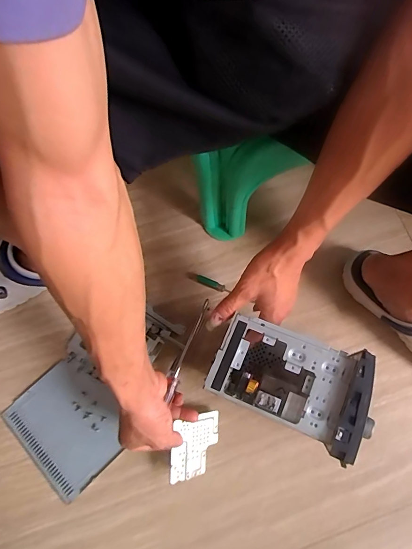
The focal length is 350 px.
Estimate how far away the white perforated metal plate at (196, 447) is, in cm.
52.3
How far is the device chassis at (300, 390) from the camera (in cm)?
40.5
